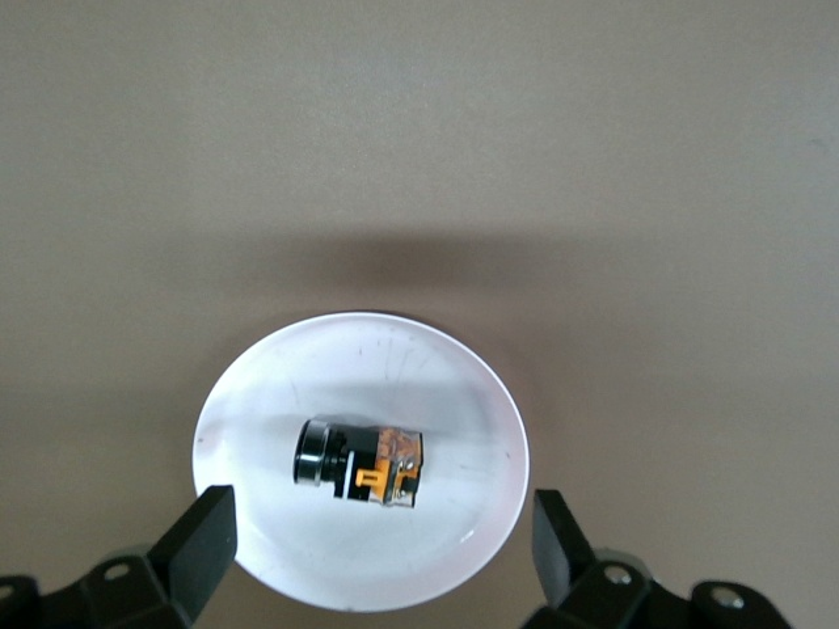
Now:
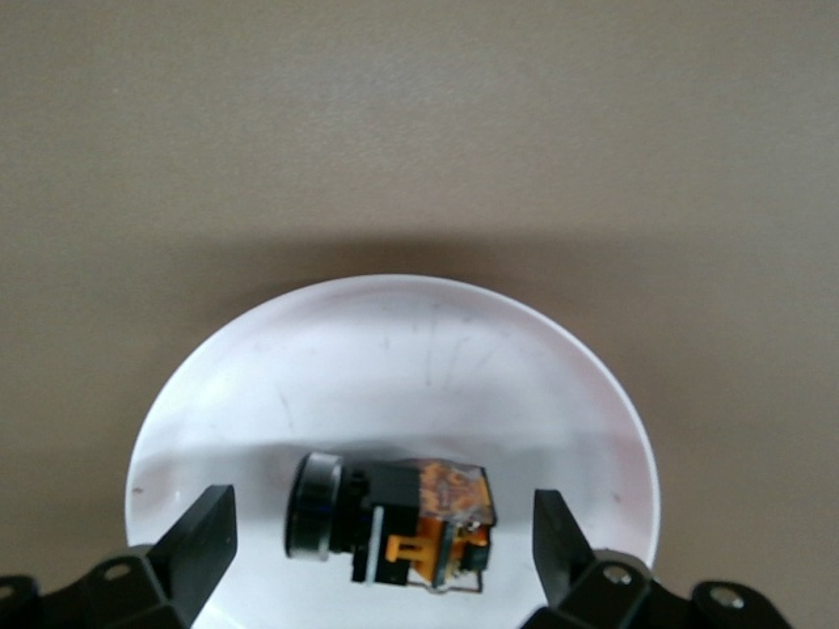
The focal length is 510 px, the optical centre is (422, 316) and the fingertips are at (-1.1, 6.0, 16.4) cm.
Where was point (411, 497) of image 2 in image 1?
[372, 447]
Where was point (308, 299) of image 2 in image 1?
[311, 325]
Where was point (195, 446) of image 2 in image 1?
[236, 414]
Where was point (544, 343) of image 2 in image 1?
[462, 356]
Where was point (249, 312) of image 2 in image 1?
[274, 333]
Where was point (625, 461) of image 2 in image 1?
[513, 434]
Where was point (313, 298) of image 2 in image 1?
[314, 324]
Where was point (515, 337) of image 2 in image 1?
[443, 350]
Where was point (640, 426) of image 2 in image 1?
[519, 417]
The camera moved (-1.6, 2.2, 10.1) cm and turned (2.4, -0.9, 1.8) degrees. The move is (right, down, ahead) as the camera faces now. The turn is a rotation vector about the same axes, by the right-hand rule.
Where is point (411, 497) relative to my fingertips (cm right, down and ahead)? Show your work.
In image 1: (372, 447)
Lens distortion: small
Without the rotation = (372, 447) rotated by (-2.4, 0.9, -1.8) degrees = (384, 471)
Disparity in x = 384 - 411 = -27 px
Pixels from centre = 384 - 422 = -38 px
Depth = (focal length * move right - pixels from centre * move ahead) / disparity = (510 * (-1.6) - (-38) * 10.1) / (-27) = (-816 - (-383.8)) / (-27) = -432.2 / (-27) = 16.0 cm
Right of the camera = (x - centre x) * depth / focal length = (411 - 422) * 16.0 / 510 = -0.3 cm
Down from the camera = (y - centre y) * depth / focal length = (497 - 316) * 16.0 / 510 = 5.7 cm
From the fingertips = (right, down, depth) - fingertips = (-0.3, 5.7, 16.0) - (-1.1, 6.0, 16.4) = (0.8, -0.3, -0.4) cm
If I closed now, would that point be between the fingertips? yes
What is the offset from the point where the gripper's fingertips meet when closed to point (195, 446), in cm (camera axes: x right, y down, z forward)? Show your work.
In image 1: (236, 414)
Lens distortion: small
Without the rotation = (236, 414) rotated by (-2.4, 0.9, -1.8) degrees = (247, 441)
Disparity in x = 247 - 195 = 52 px
Pixels from centre = 247 - 422 = -175 px
Depth = (focal length * move right - pixels from centre * move ahead) / disparity = (510 * (-1.6) - (-175) * 10.1) / 52 = (-816 - (-1767.5)) / 52 = 951.5 / 52 = 18.3 cm
Right of the camera = (x - centre x) * depth / focal length = (195 - 422) * 18.3 / 510 = -8.1 cm
Down from the camera = (y - centre y) * depth / focal length = (446 - 316) * 18.3 / 510 = 4.7 cm
From the fingertips = (right, down, depth) - fingertips = (-8.1, 4.7, 18.3) - (-1.1, 6.0, 16.4) = (-7.0, -1.3, 1.9) cm
If I closed now, would that point be between the fingertips? no
